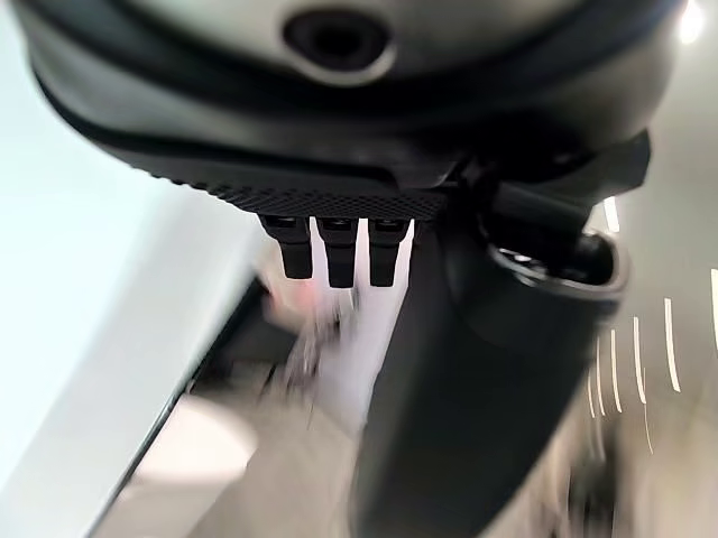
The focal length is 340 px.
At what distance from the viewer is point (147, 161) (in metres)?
0.061

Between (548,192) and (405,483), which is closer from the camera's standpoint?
(548,192)

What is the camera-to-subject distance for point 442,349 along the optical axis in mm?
79

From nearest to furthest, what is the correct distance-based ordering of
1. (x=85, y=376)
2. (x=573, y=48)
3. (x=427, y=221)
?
(x=573, y=48) < (x=427, y=221) < (x=85, y=376)

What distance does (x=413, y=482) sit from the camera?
0.323 feet

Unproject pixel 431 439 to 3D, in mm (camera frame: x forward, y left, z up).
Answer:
(90, -15, -42)

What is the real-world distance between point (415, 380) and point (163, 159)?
0.232ft

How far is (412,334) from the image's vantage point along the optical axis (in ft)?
0.286

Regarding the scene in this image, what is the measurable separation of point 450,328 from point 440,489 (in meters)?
0.053

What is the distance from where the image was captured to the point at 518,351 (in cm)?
7.4

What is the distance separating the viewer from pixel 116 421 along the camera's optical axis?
0.972 feet

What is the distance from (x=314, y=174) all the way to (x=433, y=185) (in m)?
0.023

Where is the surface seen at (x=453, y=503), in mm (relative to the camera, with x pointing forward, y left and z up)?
(99, -23, -64)

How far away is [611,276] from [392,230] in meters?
0.077

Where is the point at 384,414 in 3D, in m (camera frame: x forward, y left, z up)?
(0.100, -0.003, -0.039)

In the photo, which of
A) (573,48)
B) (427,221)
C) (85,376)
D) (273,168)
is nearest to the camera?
(573,48)

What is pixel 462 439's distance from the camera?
88 millimetres

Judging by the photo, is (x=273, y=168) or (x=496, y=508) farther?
(x=496, y=508)

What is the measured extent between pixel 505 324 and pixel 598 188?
3.1 cm

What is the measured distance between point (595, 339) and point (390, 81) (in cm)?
6.4

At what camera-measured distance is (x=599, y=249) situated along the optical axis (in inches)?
2.74

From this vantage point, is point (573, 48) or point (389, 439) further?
point (389, 439)

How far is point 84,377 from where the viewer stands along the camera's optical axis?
0.301 meters
